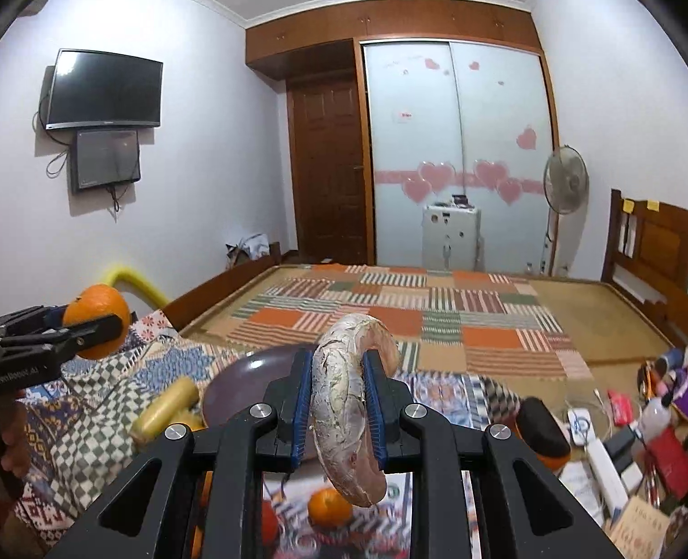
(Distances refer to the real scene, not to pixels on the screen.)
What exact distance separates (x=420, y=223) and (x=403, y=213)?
0.492 feet

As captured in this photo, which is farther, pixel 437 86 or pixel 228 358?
pixel 437 86

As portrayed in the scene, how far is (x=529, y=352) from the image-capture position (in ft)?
2.06

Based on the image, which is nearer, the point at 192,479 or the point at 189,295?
the point at 192,479

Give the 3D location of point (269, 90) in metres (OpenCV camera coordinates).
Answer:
(-0.749, -1.966, 2.334)

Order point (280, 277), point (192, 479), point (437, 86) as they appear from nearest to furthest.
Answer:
1. point (192, 479)
2. point (280, 277)
3. point (437, 86)

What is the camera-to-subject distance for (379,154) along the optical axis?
77.57 inches

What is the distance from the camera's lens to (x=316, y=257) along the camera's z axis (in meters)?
3.04

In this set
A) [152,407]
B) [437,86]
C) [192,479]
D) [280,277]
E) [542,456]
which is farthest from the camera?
[437,86]

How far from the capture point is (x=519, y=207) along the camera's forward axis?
1.77 m

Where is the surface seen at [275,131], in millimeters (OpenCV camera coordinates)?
(-695, -1558, 2568)

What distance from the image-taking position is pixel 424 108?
5.721 feet

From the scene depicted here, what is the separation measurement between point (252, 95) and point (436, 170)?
177.9 cm

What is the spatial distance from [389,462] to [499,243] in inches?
87.05

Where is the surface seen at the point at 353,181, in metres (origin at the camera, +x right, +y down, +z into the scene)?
(0.098, -0.968, 2.654)

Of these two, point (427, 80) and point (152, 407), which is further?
point (427, 80)

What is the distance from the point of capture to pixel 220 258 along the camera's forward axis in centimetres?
193.0

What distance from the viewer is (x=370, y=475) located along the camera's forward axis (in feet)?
0.27

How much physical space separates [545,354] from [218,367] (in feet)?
2.56

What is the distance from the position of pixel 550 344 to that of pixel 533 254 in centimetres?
153.0

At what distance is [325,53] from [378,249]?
1845 millimetres

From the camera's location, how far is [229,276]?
1109mm

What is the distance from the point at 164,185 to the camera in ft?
4.38
